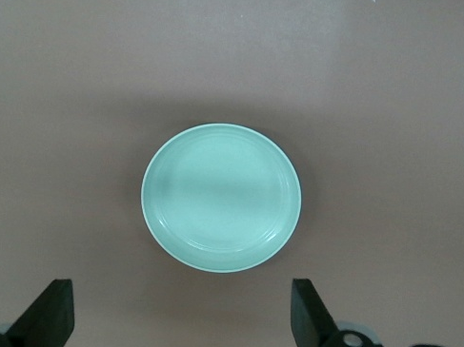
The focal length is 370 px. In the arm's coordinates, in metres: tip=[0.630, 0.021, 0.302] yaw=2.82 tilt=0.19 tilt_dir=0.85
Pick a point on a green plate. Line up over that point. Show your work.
Green plate: pixel (221, 193)
Going straight down, the gripper lands at: (217, 133)
Gap right in the picture ~ 0.006 m
Gap up in the picture ~ -0.080 m
Picture right, in the arm's axes = (cos(yaw), sin(yaw)) = (cos(2.82), sin(2.82)) = (-0.949, 0.316)
Picture up, in the arm's axes = (-sin(yaw), cos(yaw)) = (-0.316, -0.949)
Move = gap right * picture right + gap up * picture up = 0.006 * (-0.949, 0.316) + (-0.080) * (-0.316, -0.949) = (0.020, 0.078) m
Target = tip + move = (0.630, 0.021) + (0.020, 0.078) = (0.650, 0.099) m
Length of the move = sqrt(0.020**2 + 0.078**2) = 0.081 m
Lined up before moving (within 0.02 m)? 0.081 >= 0.02, so no
